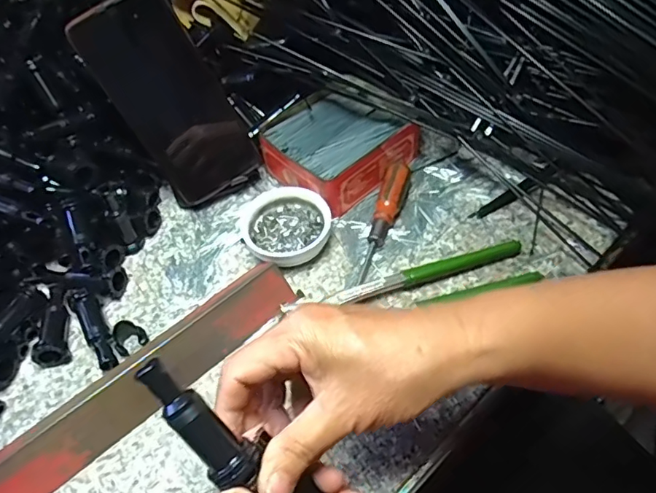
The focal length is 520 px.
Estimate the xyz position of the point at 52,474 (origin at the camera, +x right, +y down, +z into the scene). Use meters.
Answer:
(-0.176, 0.145, 0.332)

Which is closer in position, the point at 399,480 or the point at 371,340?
the point at 371,340

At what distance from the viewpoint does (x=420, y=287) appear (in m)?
0.407

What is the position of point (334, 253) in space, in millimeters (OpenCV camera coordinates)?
(5, 6, 436)

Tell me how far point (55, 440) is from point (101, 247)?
15.5 centimetres

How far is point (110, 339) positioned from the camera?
15.29 inches

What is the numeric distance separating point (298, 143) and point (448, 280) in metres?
0.182

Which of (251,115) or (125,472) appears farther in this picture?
(251,115)

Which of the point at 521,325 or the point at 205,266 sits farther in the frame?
the point at 205,266

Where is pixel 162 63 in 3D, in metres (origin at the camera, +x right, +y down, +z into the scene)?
(-0.210, -0.233, 0.662)

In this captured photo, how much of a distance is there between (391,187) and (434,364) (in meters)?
0.233

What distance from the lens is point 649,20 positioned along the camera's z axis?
0.408m

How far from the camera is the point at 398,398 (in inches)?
9.36

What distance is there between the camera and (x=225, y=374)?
0.258 m

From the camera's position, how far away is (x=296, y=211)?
45.5cm

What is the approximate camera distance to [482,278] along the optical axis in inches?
15.98

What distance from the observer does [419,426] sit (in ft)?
1.117

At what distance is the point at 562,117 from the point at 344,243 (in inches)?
8.76

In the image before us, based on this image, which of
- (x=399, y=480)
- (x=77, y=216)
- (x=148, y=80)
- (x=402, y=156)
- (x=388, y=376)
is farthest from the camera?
(x=148, y=80)

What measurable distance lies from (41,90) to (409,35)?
0.332 meters

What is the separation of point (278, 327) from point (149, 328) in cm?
19.1

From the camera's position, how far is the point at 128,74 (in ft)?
2.152

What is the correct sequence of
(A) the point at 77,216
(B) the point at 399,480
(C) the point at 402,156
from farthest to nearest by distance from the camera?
(C) the point at 402,156, (A) the point at 77,216, (B) the point at 399,480
